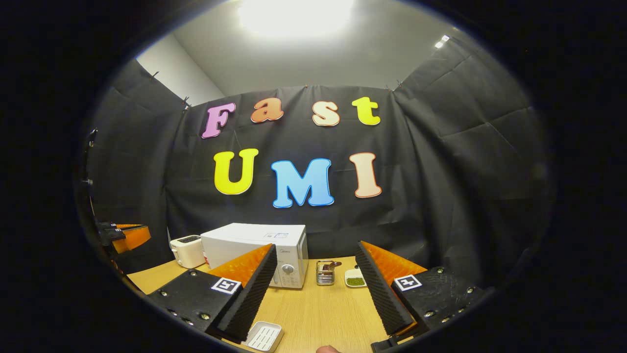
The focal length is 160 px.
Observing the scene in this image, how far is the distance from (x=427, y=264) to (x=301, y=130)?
1.212 meters

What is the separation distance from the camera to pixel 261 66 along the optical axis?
1.559 m

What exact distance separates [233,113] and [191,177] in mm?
587

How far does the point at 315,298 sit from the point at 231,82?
2.937 meters

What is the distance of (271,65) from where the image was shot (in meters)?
1.561

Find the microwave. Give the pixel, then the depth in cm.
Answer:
(254, 236), 55.4 cm

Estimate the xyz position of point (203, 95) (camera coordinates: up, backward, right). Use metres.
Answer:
(1.363, -1.511, -1.600)

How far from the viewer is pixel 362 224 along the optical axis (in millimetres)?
845

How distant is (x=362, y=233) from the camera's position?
2.740ft

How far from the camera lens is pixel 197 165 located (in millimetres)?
849

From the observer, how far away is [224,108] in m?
0.921

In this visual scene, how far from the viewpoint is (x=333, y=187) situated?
879 millimetres

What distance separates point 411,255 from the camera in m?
0.716

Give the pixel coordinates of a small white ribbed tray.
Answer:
(264, 336)

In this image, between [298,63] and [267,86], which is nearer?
[298,63]

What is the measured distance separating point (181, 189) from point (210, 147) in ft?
1.313

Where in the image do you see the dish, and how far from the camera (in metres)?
(355, 278), 0.498 metres

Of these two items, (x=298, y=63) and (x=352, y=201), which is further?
(x=298, y=63)

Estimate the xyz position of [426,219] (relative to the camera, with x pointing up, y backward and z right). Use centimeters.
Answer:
(-26.1, -71.1, 63.8)
